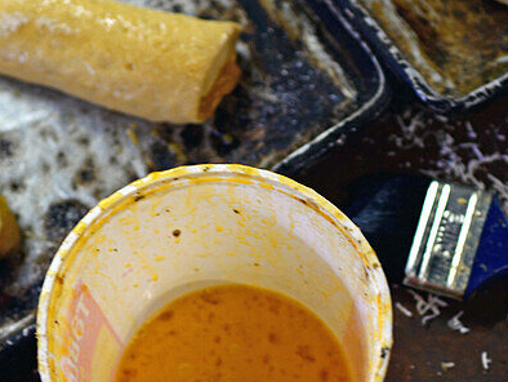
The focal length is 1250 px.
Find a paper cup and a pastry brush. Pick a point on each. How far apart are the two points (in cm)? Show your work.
Paper cup: at (181, 261), depth ≈ 57.6 cm
Pastry brush: at (490, 248), depth ≈ 63.5 cm
Offset across the image ≈ 15.1 cm
Depth offset = 63.5 - 57.6 = 5.9 cm
Straight-line distance = sqrt(offset across the image^2 + depth offset^2) = sqrt(15.1^2 + 5.9^2) = 16.2 cm
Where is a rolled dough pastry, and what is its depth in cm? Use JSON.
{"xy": [108, 49], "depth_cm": 64.1}
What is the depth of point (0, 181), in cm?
64.4
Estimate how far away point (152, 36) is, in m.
0.643
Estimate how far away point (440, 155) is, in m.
0.671
